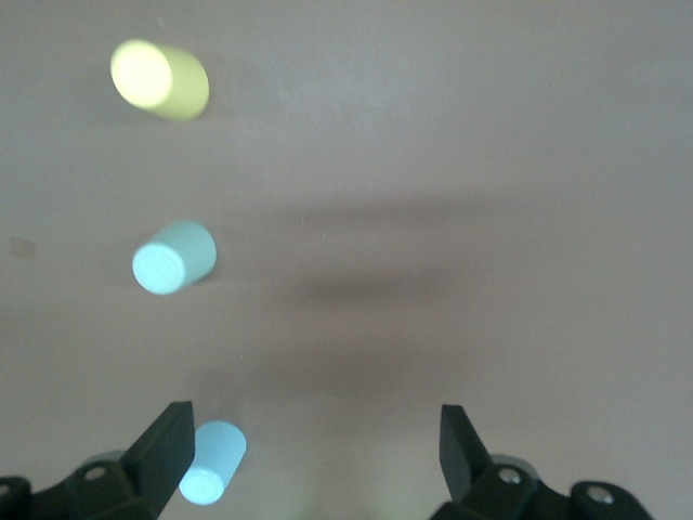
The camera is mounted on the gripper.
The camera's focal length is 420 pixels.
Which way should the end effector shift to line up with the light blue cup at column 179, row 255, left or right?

left

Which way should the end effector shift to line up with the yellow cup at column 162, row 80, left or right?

left

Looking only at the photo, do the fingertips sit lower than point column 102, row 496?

no

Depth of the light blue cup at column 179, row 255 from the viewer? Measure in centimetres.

44.2

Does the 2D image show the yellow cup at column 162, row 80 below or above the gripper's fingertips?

above

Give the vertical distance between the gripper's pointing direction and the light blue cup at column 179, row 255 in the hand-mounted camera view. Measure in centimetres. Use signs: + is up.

3.4

